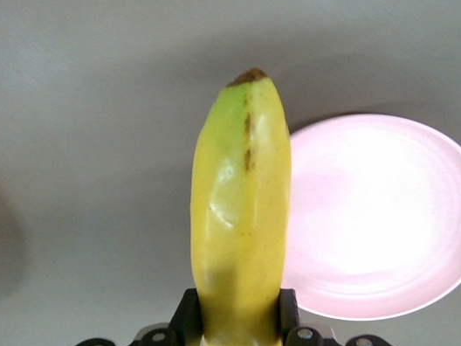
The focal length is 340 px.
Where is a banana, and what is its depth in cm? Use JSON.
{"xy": [241, 168], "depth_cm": 11.7}
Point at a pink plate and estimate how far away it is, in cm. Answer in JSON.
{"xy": [391, 217], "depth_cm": 28.9}
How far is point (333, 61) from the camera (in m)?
0.245
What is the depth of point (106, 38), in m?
0.258
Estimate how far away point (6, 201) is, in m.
0.344
